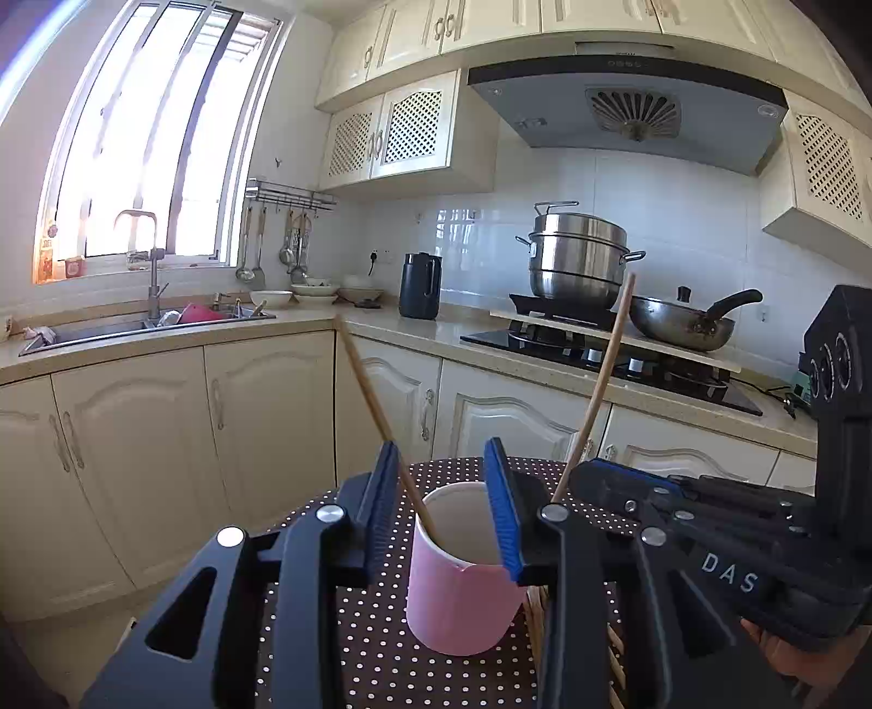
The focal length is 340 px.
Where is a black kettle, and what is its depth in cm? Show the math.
Location: (422, 269)
Edges: (401, 283), (439, 287)
Size in pixels = √((439 - 401)² + (287 - 283)²) = 38 px
Actual size ≈ 13.4 cm
Depth = focal length · actual size / size in pixels = 340 · 13.4 / 38 = 119.9 cm
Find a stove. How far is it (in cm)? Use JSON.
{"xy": [634, 365], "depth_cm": 63.3}
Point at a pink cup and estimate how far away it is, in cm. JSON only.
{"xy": [464, 601], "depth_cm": 14.8}
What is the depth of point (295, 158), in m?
1.224
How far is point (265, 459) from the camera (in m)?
0.867
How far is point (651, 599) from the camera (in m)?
0.046
